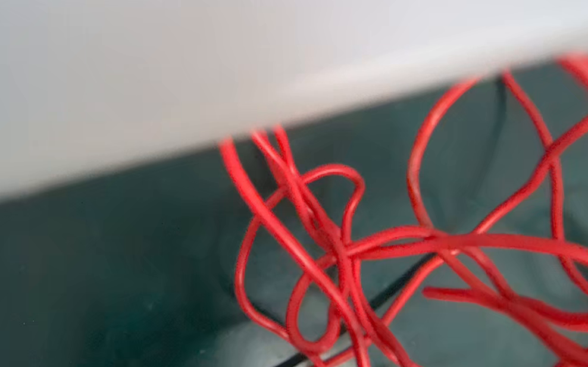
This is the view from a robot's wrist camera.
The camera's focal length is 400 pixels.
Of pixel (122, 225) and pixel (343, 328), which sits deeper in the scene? pixel (343, 328)
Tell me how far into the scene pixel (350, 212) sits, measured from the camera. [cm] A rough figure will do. 14 cm
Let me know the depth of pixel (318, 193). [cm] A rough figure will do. 14 cm
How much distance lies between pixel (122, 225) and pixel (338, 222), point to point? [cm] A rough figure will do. 7 cm
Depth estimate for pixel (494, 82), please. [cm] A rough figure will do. 16 cm
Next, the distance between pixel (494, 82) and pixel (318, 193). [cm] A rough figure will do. 8 cm
